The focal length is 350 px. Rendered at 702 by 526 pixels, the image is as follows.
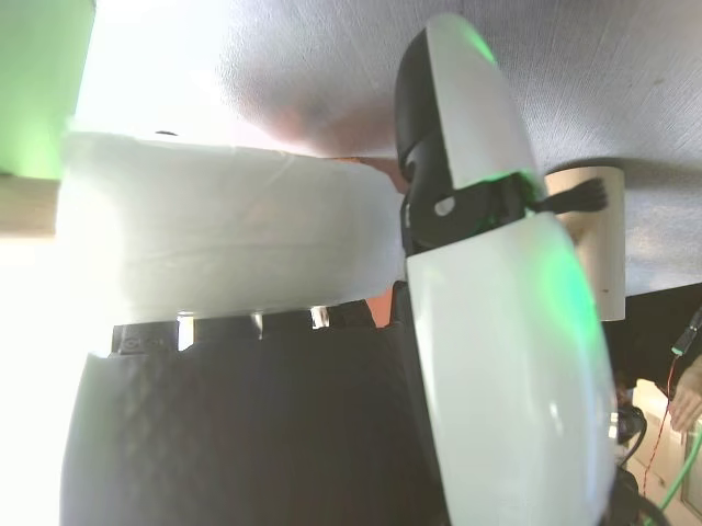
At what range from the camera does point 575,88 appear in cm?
10.9

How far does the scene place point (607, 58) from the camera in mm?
96

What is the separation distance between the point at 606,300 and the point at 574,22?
108 mm

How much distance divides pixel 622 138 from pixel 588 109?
0.03 metres

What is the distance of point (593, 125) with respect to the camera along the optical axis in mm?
127

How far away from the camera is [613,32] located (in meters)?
0.09

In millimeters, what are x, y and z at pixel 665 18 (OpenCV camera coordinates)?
(81, -68, 82)

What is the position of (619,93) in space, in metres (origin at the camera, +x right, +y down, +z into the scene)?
(0.088, -0.062, 0.109)

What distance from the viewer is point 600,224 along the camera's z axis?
0.477 ft

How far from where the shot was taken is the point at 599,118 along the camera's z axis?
4.83 inches

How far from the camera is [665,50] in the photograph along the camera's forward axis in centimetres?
9.1

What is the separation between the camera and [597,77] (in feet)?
0.34

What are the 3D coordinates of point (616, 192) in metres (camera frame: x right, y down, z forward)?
(0.117, -0.040, 0.150)

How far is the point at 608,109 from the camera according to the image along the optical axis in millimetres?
117
